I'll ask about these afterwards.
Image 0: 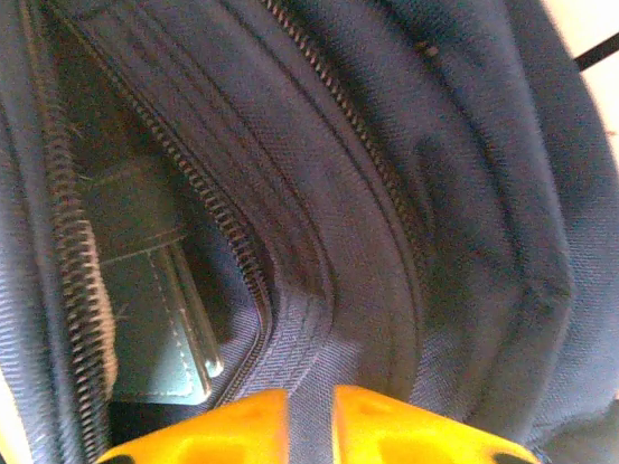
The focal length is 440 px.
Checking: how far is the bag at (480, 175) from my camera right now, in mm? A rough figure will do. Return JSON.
{"answer_mm": 115}
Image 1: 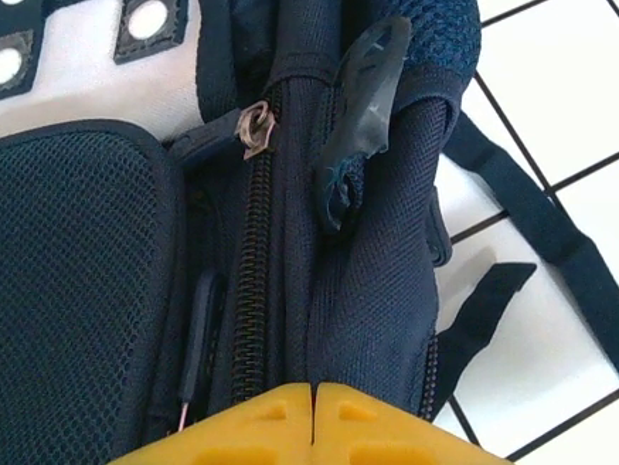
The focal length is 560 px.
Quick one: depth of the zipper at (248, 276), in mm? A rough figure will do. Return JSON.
{"answer_mm": 126}
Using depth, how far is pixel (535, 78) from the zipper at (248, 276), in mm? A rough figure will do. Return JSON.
{"answer_mm": 247}
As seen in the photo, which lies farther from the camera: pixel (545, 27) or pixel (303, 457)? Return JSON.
{"answer": "pixel (545, 27)"}
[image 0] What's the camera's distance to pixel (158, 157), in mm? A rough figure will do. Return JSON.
{"answer_mm": 114}
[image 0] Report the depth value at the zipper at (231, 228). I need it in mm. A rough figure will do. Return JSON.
{"answer_mm": 114}
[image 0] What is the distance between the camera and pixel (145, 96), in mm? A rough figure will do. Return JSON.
{"answer_mm": 106}
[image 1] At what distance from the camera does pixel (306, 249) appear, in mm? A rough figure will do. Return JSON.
{"answer_mm": 122}
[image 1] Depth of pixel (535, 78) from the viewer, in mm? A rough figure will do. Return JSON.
{"answer_mm": 307}
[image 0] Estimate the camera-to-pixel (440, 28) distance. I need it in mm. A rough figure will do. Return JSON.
{"answer_mm": 107}
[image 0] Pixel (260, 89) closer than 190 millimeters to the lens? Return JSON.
{"answer": true}
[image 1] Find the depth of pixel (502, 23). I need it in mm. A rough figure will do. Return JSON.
{"answer_mm": 314}
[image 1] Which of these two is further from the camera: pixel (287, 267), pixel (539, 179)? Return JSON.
{"answer": "pixel (539, 179)"}
